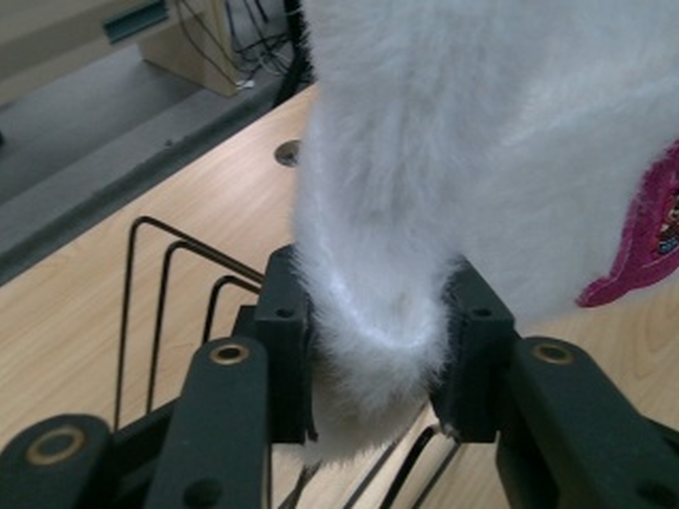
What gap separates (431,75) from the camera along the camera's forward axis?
7.8 centimetres

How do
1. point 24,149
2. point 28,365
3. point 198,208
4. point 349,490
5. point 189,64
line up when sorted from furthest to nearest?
point 189,64 > point 24,149 > point 198,208 > point 28,365 > point 349,490

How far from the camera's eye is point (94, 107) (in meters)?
1.68

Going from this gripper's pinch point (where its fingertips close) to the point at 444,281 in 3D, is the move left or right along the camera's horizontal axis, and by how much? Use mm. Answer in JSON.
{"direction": "right", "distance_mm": 17}

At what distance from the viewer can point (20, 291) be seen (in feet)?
1.32

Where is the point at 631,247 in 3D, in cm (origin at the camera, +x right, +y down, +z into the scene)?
(9.4, -0.2, 15.4)

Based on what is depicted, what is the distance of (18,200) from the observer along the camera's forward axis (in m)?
1.36

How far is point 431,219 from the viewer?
0.294 feet

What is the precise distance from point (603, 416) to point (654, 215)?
11.8 cm

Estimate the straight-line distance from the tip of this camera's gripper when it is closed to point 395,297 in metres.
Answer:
0.03

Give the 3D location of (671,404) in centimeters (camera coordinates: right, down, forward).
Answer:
(22.9, 10.3, 32.8)

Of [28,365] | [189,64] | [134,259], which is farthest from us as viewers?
[189,64]

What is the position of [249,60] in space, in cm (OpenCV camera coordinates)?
(-36.4, -77.9, 182.7)

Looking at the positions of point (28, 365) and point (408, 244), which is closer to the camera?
point (408, 244)

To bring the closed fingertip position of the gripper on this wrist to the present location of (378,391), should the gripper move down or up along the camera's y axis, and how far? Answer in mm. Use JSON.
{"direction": "down", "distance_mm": 19}

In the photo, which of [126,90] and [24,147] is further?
[126,90]

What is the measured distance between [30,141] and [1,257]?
556 mm

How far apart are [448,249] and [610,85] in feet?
0.23

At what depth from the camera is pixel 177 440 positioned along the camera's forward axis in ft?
0.17

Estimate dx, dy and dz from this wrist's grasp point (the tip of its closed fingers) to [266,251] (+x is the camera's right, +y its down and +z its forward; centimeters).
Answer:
(-7.2, -1.0, 31.3)

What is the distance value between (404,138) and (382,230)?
17 mm

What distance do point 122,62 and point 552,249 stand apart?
2.18 metres

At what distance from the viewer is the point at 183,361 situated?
13.93 inches

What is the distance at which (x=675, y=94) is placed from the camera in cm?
12.9

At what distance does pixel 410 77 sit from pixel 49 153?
1772 mm

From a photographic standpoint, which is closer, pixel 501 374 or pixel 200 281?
pixel 501 374

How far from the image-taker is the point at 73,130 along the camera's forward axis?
62.46 inches
